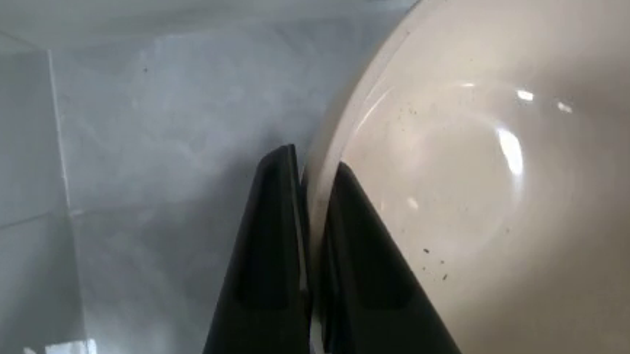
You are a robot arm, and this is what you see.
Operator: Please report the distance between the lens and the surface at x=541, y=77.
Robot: about 165 millimetres
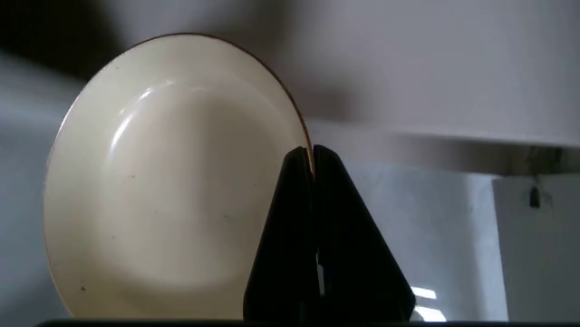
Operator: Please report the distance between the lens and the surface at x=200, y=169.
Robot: about 157 millimetres
